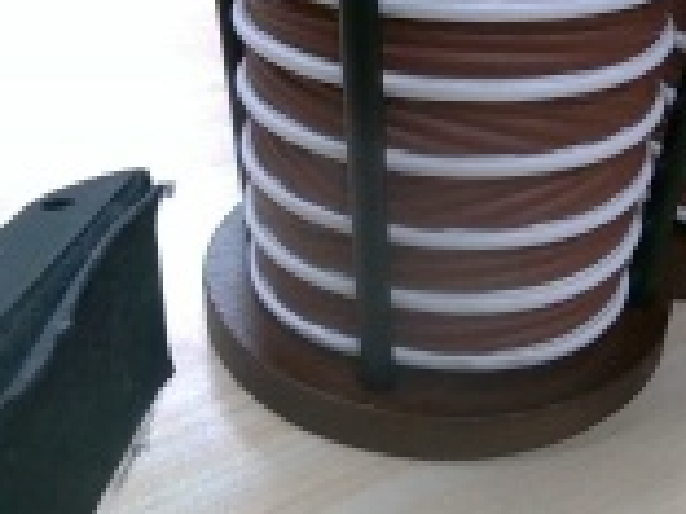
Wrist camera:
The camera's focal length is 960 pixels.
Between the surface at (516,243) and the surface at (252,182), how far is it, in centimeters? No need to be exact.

6 centimeters

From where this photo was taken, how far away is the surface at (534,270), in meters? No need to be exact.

0.18 meters

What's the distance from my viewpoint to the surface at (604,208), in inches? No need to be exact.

7 inches

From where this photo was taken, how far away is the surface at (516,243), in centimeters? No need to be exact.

17 centimeters

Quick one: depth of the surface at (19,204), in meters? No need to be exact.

0.27 meters

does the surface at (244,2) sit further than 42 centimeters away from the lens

no

